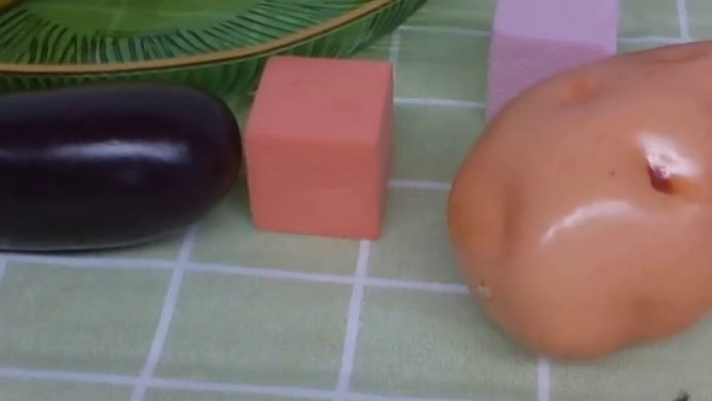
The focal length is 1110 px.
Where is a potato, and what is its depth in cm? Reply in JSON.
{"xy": [627, 176], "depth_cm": 22.9}
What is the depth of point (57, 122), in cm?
26.9
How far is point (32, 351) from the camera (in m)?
0.271
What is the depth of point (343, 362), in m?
0.266
